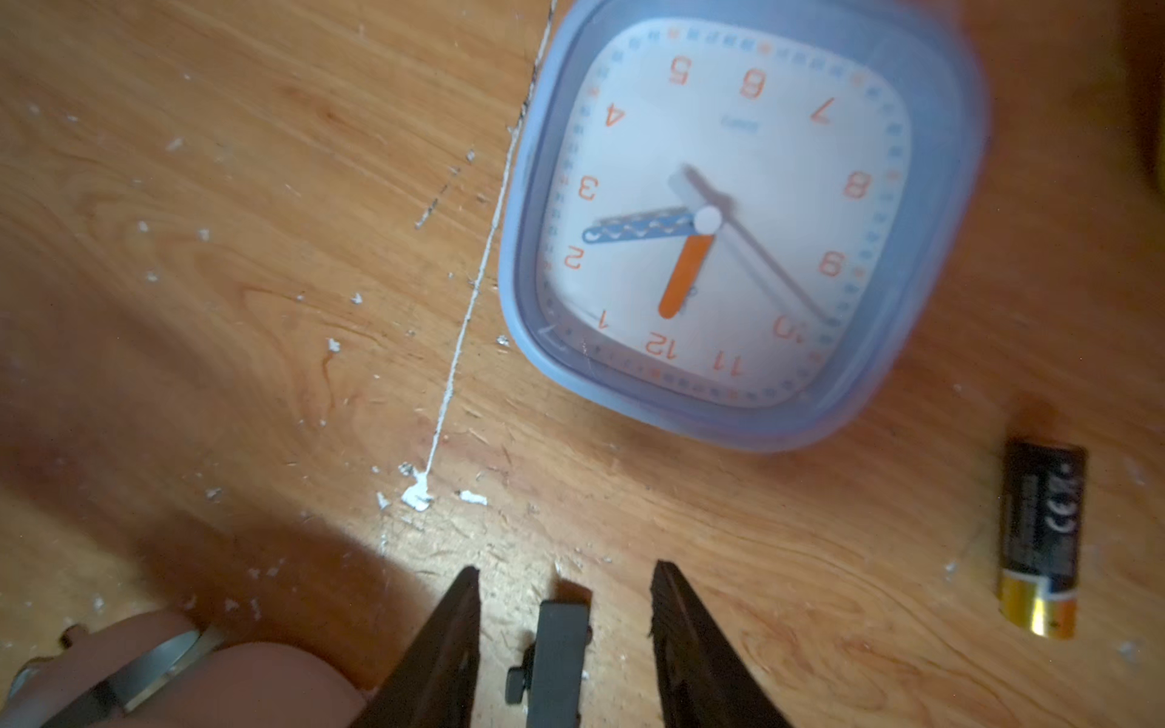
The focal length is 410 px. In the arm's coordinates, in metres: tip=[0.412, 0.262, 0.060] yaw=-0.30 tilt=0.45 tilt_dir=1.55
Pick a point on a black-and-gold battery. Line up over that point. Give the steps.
Black-and-gold battery: pixel (1039, 535)
Where the gripper would land: (590, 509)
Offset right in the picture ~ 0.128 m
Offset up in the picture ~ 0.004 m
Picture right, in the arm's axes = (cos(yaw), sin(yaw)) = (cos(-0.30), sin(-0.30)) = (0.955, -0.296)
Picture up, in the arm's axes = (-sin(yaw), cos(yaw)) = (0.296, 0.955)
Move = offset right * picture right + offset up * picture up = 0.128 * (0.955, -0.296) + 0.004 * (0.296, 0.955) = (0.123, -0.034) m
New position = tip + move = (0.412, 0.262) + (0.123, -0.034) = (0.535, 0.228) m
Distance to move = sqrt(0.123**2 + (-0.034)**2) = 0.128 m
Already lined up (within 0.02 m)? 0.128 >= 0.02, so no
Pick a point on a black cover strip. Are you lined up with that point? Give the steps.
Black cover strip: pixel (559, 656)
Where the gripper would land: (590, 509)
Offset right in the picture ~ -0.009 m
Offset up in the picture ~ -0.045 m
Picture right, in the arm's axes = (cos(yaw), sin(yaw)) = (cos(-0.30), sin(-0.30)) = (0.955, -0.296)
Picture up, in the arm's axes = (-sin(yaw), cos(yaw)) = (0.296, 0.955)
Move = offset right * picture right + offset up * picture up = -0.009 * (0.955, -0.296) + (-0.045) * (0.296, 0.955) = (-0.022, -0.040) m
New position = tip + move = (0.412, 0.262) + (-0.022, -0.040) = (0.390, 0.222) m
Distance to move = sqrt((-0.022)**2 + (-0.040)**2) = 0.046 m
Lined up (within 0.02 m)? 0.046 >= 0.02, so no
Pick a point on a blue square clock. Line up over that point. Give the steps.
Blue square clock: pixel (738, 213)
Where the gripper would land: (590, 509)
Offset right in the picture ~ 0.038 m
Offset up in the picture ~ 0.083 m
Picture right, in the arm's axes = (cos(yaw), sin(yaw)) = (cos(-0.30), sin(-0.30)) = (0.955, -0.296)
Picture up, in the arm's axes = (-sin(yaw), cos(yaw)) = (0.296, 0.955)
Move = offset right * picture right + offset up * picture up = 0.038 * (0.955, -0.296) + 0.083 * (0.296, 0.955) = (0.061, 0.068) m
New position = tip + move = (0.412, 0.262) + (0.061, 0.068) = (0.473, 0.330) m
Distance to move = sqrt(0.061**2 + 0.068**2) = 0.091 m
Already lined up (within 0.02 m)? 0.091 >= 0.02, so no
